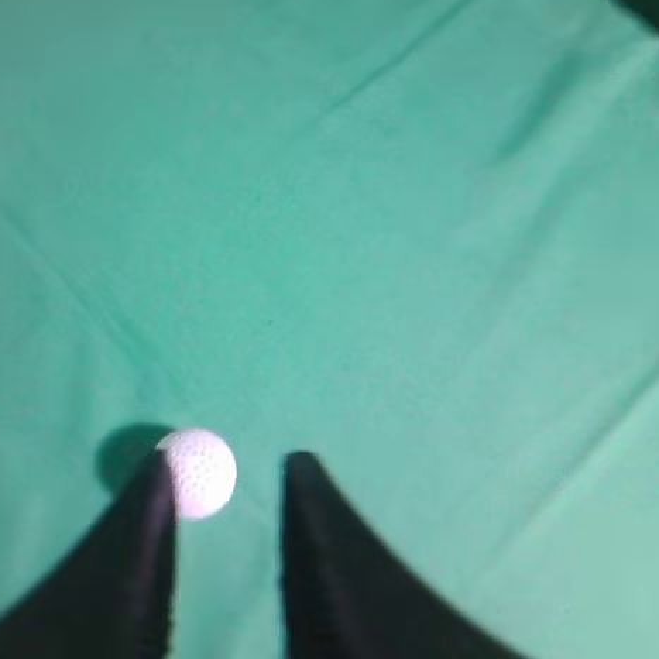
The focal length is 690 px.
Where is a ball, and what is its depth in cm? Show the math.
Position in the image: (201, 473)
Edge pixels: (189, 430), (214, 512)
Apparent size = sqrt((214 - 189)**2 + (512 - 430)**2) = 86 px
Physical size ~ 3.8 cm
Depth = focal length * physical size / apparent size = 690 * 3.8 / 86 = 30.5 cm
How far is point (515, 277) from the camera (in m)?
0.376
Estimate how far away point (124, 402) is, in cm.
34.4
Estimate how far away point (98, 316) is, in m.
0.357
